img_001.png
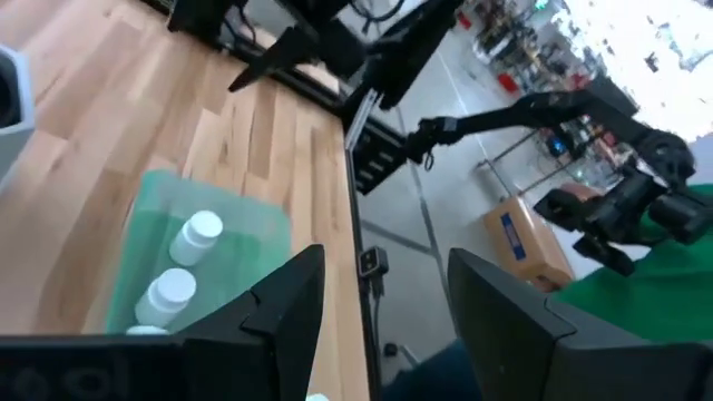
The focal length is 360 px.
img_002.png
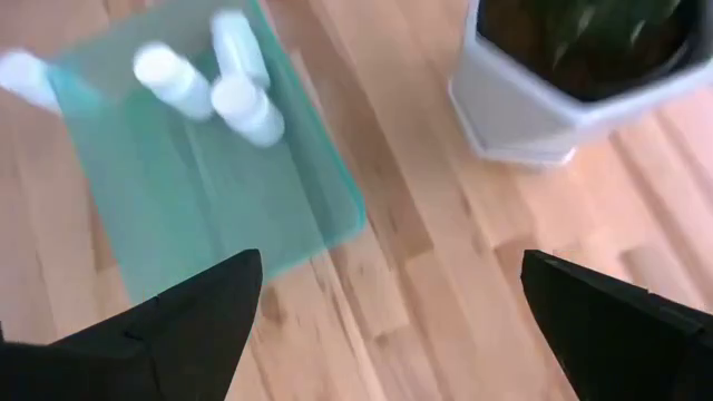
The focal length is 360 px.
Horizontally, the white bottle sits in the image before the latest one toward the left.
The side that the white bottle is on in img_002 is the left.
